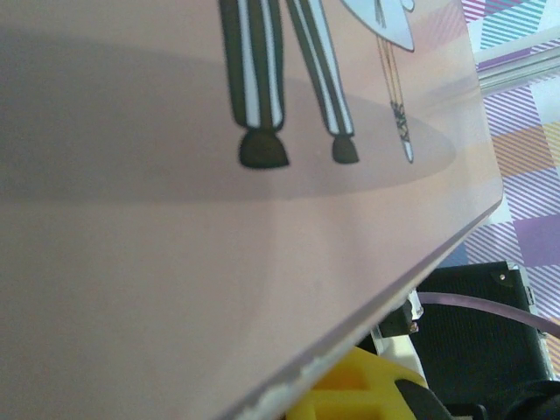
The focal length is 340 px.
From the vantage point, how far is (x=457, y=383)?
0.49m

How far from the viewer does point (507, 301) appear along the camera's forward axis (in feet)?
1.58

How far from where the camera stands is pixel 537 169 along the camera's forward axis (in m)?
0.63

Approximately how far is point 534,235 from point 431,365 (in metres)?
0.32

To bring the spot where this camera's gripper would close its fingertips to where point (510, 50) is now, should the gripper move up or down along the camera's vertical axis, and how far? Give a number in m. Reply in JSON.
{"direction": "up", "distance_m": 0.341}

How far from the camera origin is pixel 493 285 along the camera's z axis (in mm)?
492

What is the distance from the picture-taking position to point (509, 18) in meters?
0.57

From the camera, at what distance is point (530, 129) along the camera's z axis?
0.65m

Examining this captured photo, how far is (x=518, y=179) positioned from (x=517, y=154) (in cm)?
5.1

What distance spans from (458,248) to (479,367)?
0.24 meters

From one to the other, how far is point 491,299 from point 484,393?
0.13 m

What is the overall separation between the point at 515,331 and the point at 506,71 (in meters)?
0.50

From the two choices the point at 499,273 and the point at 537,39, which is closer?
the point at 499,273

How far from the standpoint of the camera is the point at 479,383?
0.48 metres

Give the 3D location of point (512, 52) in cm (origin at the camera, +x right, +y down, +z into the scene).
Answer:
(45.6, -30.4, 65.3)

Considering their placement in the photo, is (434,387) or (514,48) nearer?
(434,387)

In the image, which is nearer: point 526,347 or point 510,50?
point 526,347

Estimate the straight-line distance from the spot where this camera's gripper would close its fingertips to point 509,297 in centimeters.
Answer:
51.8

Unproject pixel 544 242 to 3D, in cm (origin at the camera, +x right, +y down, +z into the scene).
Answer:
(47.9, 5.6, 60.3)

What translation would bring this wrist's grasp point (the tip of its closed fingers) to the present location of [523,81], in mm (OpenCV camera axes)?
(488, -290, 575)

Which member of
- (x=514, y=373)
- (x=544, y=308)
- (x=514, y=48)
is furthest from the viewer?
(x=514, y=48)

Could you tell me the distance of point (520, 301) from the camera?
0.48 m

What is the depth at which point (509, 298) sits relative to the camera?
48.1 cm

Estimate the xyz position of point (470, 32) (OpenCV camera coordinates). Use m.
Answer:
(0.341, -0.312, 0.594)

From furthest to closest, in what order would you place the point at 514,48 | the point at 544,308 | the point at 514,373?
the point at 514,48 > the point at 544,308 > the point at 514,373

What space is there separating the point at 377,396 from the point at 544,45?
832mm
